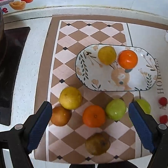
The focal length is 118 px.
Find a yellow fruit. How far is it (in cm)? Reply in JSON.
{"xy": [106, 55], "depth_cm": 34.6}
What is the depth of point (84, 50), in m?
0.379
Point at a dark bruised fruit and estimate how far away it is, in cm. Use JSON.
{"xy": [97, 143], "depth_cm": 24.5}
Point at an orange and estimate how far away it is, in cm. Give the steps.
Position in the image: (127, 58)
Endpoints: (121, 51), (134, 67)
Apparent size = √((134 − 121)² + (67 − 51)²) = 21 px
Actual size ≈ 6.4 cm
Distance = focal length × actual size ÷ apparent size = 118 × 6.4 ÷ 21 = 36.0 cm
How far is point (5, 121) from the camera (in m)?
0.292
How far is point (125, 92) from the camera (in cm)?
35.9
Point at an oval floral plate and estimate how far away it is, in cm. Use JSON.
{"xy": [98, 80], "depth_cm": 36.2}
